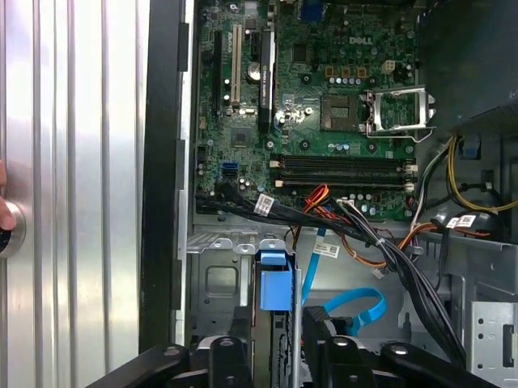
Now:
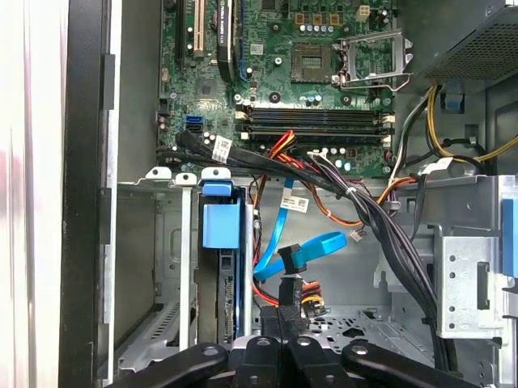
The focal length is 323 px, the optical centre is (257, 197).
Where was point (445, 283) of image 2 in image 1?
[474, 343]
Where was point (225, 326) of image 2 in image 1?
[277, 377]
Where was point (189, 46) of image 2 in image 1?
[226, 97]
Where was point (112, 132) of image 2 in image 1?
[183, 210]
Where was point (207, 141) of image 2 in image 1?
[242, 186]
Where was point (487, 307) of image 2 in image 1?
[511, 365]
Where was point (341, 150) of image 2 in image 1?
[367, 196]
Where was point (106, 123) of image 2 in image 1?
[177, 201]
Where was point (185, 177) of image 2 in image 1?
[245, 247]
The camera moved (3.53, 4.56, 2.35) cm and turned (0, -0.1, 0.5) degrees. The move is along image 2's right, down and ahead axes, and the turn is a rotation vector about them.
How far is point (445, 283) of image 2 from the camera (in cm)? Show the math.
In image 1: (474, 343)
Lens distortion: small
With the camera's turn undone = (474, 343) rotated by (0, 0.1, -0.5) degrees = (476, 341)
Parallax in y = 341 - 283 = 58 px
Pixels from centre = 341 - 197 = 144 px
Depth = (focal length * move down - pixels from centre * move ahead) / parallax = (323 * 4.56 - 144 * 2.35) / 58 = (1472.88 - 338.4) / 58 = 1134.48 / 58 = 19.6 cm
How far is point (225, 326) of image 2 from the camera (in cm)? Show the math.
In image 1: (277, 377)
Lens distortion: small
With the camera's turn undone = (277, 377) rotated by (0, 0.1, -0.5) degrees = (279, 377)
Parallax in x = 279 - 225 = 54 px
Pixels from centre = 279 - 257 = 22 px
Depth = (focal length * move right - pixels from centre * move ahead) / parallax = (323 * 3.53 - 22 * 2.35) / 54 = (1140.19 - 51.7) / 54 = 1088.49 / 54 = 20.2 cm
